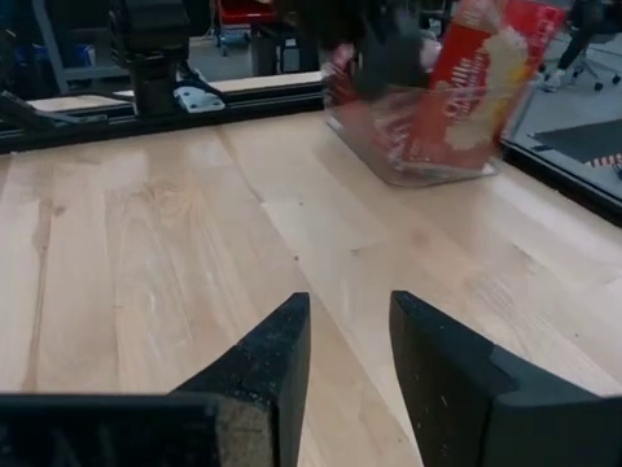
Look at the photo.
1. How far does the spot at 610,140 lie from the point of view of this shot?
270.5 cm
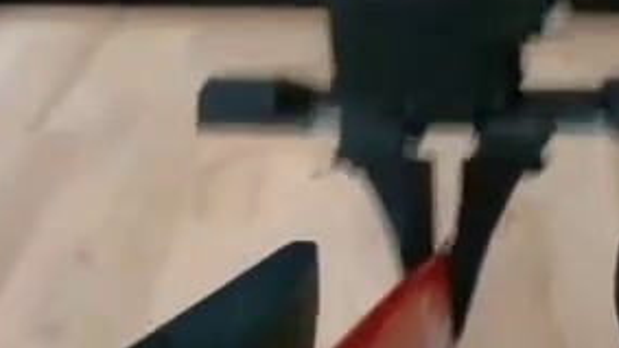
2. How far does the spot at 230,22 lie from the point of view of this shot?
60.6 cm
